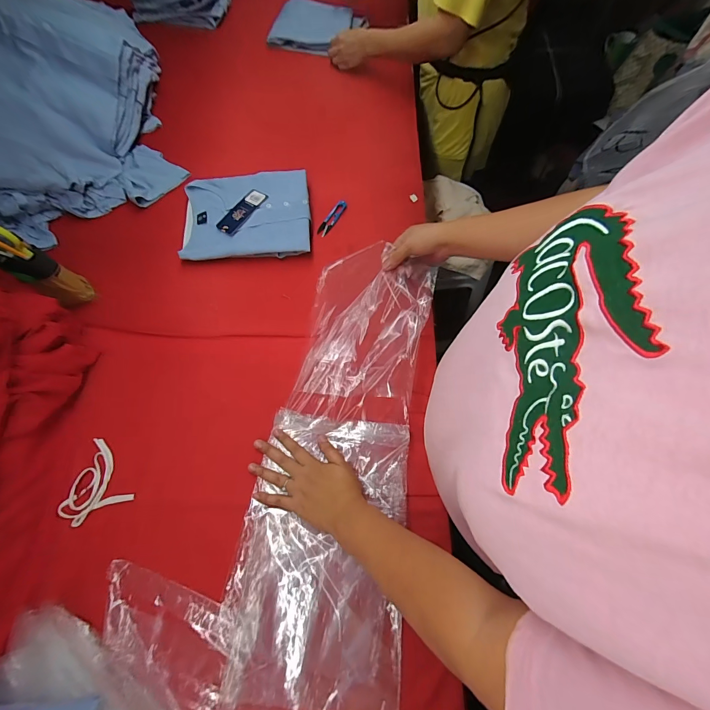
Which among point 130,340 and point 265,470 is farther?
point 130,340

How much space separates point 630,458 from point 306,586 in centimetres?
47.1

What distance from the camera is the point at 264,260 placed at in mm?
685

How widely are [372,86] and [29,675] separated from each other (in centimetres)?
130.8

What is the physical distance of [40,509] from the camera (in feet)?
1.602

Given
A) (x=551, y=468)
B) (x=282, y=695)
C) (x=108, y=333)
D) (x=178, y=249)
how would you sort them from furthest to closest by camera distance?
(x=178, y=249), (x=108, y=333), (x=282, y=695), (x=551, y=468)

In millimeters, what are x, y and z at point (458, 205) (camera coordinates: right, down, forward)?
(302, -438, 981)

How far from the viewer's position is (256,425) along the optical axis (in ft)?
1.940

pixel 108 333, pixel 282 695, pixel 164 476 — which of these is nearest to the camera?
pixel 282 695

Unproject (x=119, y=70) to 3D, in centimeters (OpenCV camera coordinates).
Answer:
(-49.5, -59.8, 70.2)

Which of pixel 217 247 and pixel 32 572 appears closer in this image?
pixel 32 572

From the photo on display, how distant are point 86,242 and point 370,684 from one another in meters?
0.909

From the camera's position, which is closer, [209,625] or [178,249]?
[209,625]

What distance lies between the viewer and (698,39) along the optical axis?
2.429 ft

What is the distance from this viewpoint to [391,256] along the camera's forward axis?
0.636 metres

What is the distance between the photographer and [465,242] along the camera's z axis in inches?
21.60

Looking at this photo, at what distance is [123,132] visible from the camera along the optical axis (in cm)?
74.6

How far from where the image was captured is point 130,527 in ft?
1.655

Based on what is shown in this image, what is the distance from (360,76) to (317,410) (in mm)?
935

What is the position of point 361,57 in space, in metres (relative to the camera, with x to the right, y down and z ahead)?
(0.016, -0.790, 0.888)

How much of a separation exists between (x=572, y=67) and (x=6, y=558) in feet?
7.062

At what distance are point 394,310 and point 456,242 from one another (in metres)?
0.156

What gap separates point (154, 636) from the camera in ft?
1.501
